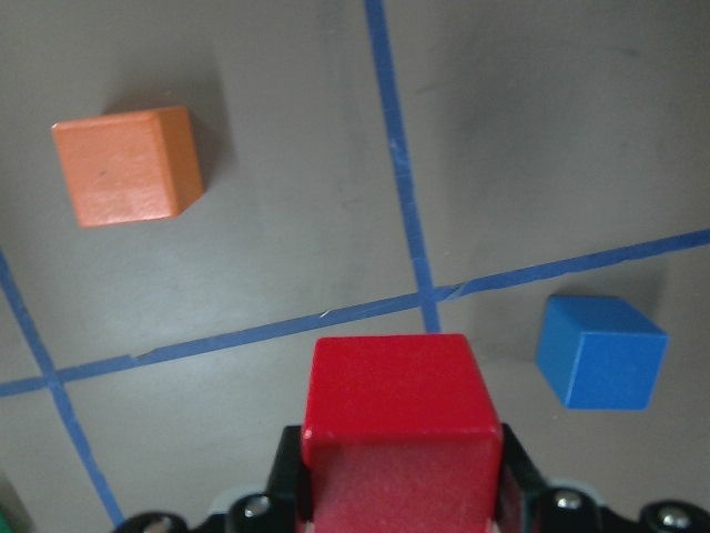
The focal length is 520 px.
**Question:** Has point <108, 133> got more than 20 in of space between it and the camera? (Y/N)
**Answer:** N

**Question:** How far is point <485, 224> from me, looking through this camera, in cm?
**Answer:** 30.3

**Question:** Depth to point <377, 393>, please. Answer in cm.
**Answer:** 13.5

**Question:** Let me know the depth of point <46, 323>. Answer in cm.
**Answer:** 31.7

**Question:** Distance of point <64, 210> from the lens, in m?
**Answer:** 0.293

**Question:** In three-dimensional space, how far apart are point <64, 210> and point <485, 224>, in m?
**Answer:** 0.242

